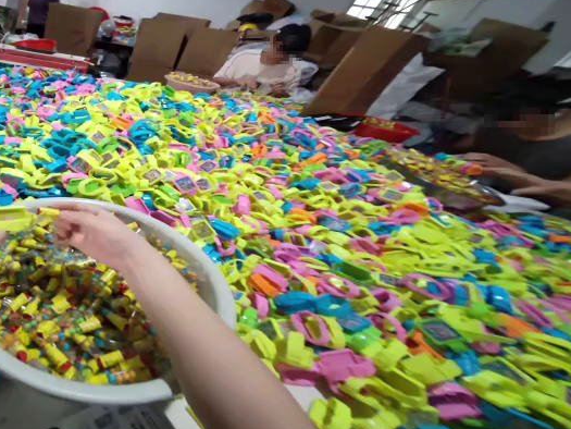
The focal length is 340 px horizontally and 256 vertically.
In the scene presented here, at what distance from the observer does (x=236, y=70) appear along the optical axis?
2317 mm

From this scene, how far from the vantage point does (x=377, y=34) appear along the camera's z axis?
189.0 centimetres

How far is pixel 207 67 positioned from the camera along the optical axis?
3.13 m

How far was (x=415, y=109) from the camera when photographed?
504.8 cm

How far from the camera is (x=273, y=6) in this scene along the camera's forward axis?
435.5 centimetres

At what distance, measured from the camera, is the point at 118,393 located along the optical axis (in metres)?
0.30

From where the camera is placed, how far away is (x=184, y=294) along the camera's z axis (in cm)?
36.3

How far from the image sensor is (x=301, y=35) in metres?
2.24

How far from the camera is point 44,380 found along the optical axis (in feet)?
0.88
